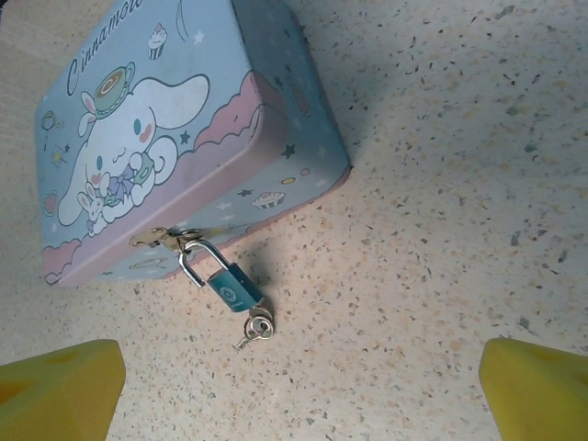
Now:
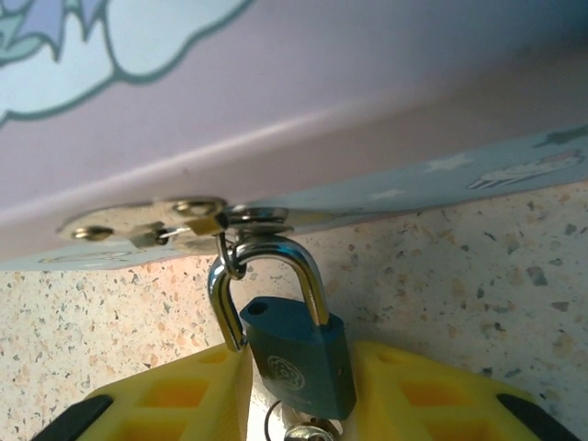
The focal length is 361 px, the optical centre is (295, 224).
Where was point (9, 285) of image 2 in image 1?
[123, 309]
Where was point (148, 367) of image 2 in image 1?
[189, 314]
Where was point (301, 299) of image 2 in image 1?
[238, 250]
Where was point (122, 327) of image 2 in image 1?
[175, 301]
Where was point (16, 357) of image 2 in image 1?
[133, 343]
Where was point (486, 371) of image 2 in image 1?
[304, 246]
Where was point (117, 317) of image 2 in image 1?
[171, 298]
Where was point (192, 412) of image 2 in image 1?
on the gripper
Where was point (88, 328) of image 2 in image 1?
[161, 310]
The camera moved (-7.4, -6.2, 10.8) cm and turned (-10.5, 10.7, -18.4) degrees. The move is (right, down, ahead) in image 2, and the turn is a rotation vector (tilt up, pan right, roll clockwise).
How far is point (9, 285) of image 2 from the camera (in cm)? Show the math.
In image 1: (123, 309)
Lens distortion: small
Corrected for the turn = (123, 309) rotated by (10.5, -10.7, 18.4) degrees = (25, 172)
Shift in y = 172 - 285 = -113 px
Pixels from centre = 172 - 224 = -52 px
Depth = (focal length * move down - pixels from centre * move ahead) / shift = (361 * (-6.2) - (-52) * 10.8) / (-113) = (-2238.2 - (-561.6)) / (-113) = -1676.6 / (-113) = 14.8 cm
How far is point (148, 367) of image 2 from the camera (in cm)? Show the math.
In image 1: (189, 314)
Lens distortion: small
Corrected for the turn = (189, 314) rotated by (10.5, -10.7, 18.4) degrees = (100, 200)
Shift in y = 200 - 367 = -167 px
Pixels from centre = 200 - 224 = -24 px
Depth = (focal length * move down - pixels from centre * move ahead) / shift = (361 * (-6.2) - (-24) * 10.8) / (-167) = (-2238.2 - (-259.2)) / (-167) = -1979 / (-167) = 11.9 cm
